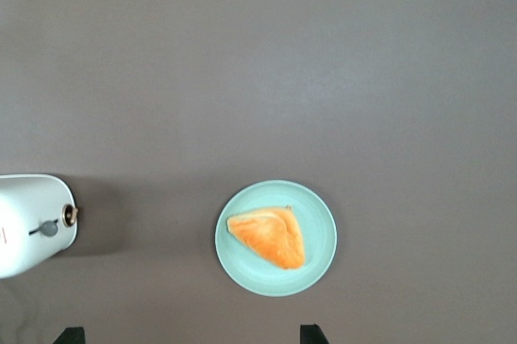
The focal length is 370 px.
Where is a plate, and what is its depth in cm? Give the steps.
Position in the image: (254, 272)
Opposite edges: (215, 238), (336, 238)
Size in the image = 336 - 215 = 121 px
Physical size ≈ 20.0 cm
Distance = focal length * physical size / size in the image = 370 * 20.0 / 121 = 61.2 cm
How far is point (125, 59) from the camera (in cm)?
58.6
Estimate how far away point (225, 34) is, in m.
0.567
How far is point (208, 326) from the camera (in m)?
0.663
